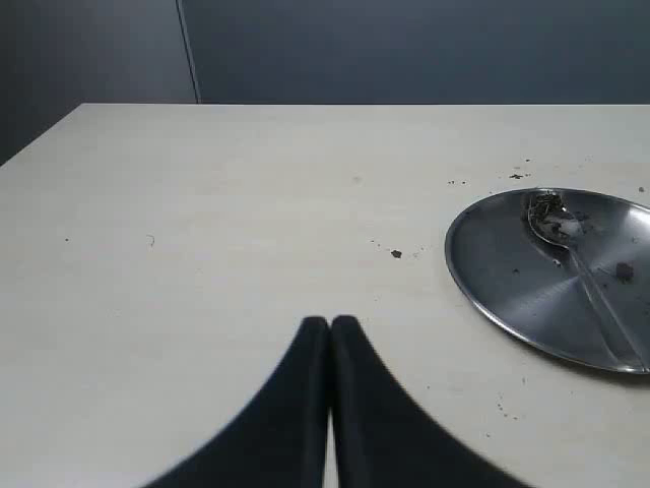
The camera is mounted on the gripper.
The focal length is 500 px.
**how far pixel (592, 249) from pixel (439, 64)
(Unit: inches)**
Approximately 24.4 inches

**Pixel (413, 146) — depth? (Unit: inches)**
Approximately 22.1 inches

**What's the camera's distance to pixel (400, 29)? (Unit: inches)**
Approximately 35.6 inches

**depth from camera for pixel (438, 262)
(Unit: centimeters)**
Approximately 39.7 centimeters

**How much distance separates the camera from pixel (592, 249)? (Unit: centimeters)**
Approximately 39.8 centimeters

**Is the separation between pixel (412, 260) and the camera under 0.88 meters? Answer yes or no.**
Yes

